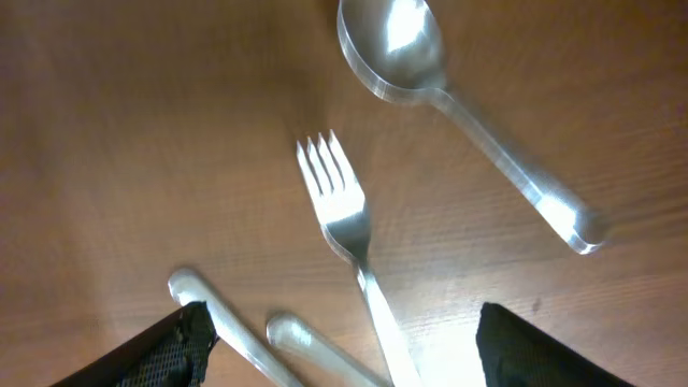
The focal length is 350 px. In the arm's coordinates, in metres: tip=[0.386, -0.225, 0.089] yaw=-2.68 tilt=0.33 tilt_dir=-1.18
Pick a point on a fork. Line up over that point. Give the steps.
Fork: at (338, 198)
Going straight down, the gripper lands at: (337, 237)
Error right in the image ≈ 0.000 m
Error up in the image ≈ 0.022 m
Image right, in the arm's axes = (cos(yaw), sin(yaw)) = (cos(-2.68), sin(-2.68)) = (-0.895, -0.445)
Image up, in the arm's axes = (-sin(yaw), cos(yaw)) = (0.445, -0.895)
Move = error right * image right + error up * image up = 0.000 * (-0.895, -0.445) + 0.022 * (0.445, -0.895) = (0.010, -0.020) m
Goal = tip + move = (0.386, -0.225) + (0.010, -0.020) = (0.396, -0.245) m
Length of the move = sqrt(0.010^2 + (-0.020)^2) = 0.022 m
Lined up to begin with (within 0.02 m)? 0.022 >= 0.02, so no
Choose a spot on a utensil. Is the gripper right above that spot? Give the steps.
Utensil: at (388, 30)
Going straight down, the gripper lands at: (337, 237)
Error right in the image ≈ 0.025 m
Error up in the image ≈ 0.109 m
Image right, in the arm's axes = (cos(yaw), sin(yaw)) = (cos(-2.68), sin(-2.68)) = (-0.895, -0.445)
Image up, in the arm's axes = (-sin(yaw), cos(yaw)) = (0.445, -0.895)
Move = error right * image right + error up * image up = 0.025 * (-0.895, -0.445) + 0.109 * (0.445, -0.895) = (0.026, -0.109) m
Goal = tip + move = (0.386, -0.225) + (0.026, -0.109) = (0.412, -0.334) m
Length of the move = sqrt(0.026^2 + (-0.109)^2) = 0.112 m
Lined up (within 0.02 m)? 0.112 >= 0.02, so no
